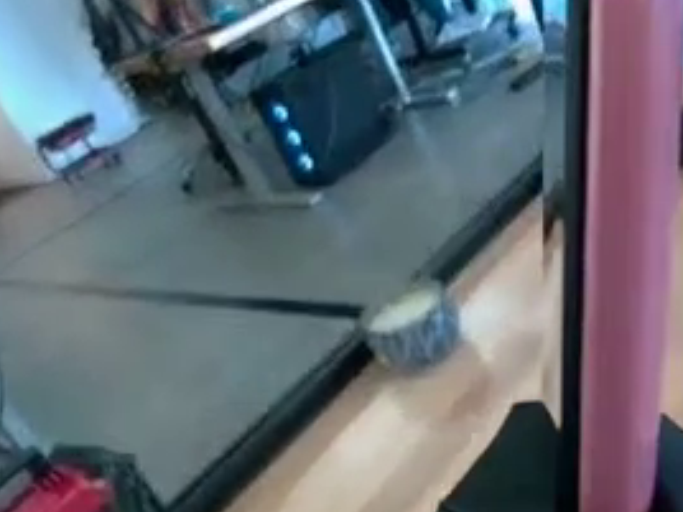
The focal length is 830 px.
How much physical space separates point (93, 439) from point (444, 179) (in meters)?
1.626

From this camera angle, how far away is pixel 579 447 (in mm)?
74

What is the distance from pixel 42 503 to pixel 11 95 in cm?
493.5

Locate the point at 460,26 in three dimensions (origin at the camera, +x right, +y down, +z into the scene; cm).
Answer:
(73.4, -139.9, 510.0)

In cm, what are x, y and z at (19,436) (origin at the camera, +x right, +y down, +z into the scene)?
(-103.0, 59.9, 294.1)

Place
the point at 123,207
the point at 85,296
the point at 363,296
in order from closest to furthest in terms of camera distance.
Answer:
the point at 363,296, the point at 85,296, the point at 123,207

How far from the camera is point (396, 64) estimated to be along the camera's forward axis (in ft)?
15.027

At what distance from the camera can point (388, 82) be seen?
4523 mm

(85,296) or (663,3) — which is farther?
(85,296)

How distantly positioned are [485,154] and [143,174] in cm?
296.3

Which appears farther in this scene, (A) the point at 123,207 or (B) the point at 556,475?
(A) the point at 123,207

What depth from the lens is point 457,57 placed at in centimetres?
483.7

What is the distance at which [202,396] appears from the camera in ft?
8.934

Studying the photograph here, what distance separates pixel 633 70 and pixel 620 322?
0.022 meters

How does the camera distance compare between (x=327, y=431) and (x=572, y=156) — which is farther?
(x=327, y=431)

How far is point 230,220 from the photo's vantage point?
426.6 cm

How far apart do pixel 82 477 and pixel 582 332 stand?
1704 millimetres

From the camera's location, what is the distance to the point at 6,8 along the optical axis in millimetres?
5943

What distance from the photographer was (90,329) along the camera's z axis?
12.357 ft

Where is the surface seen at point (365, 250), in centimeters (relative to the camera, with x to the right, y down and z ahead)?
(10.1, -1.7, 316.1)

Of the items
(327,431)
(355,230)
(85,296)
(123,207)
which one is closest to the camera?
(327,431)

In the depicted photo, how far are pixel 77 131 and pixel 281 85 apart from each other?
2802 millimetres

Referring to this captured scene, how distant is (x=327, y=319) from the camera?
9.157 ft
